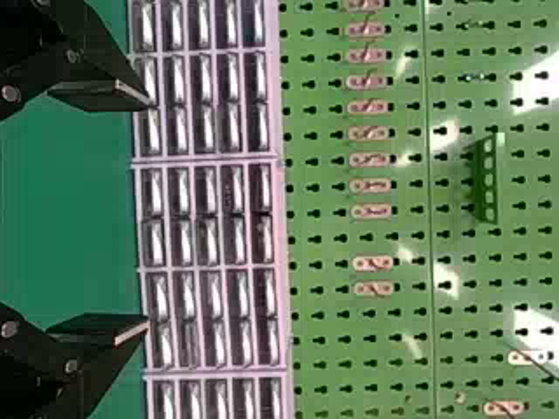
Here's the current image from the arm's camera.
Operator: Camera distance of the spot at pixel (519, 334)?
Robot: Around 68.6 centimeters.
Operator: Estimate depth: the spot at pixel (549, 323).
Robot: Around 67.5 centimeters.
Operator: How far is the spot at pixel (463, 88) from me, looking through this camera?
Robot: Around 68.9 centimeters.
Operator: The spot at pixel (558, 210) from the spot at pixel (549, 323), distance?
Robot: Around 22.1 centimeters.
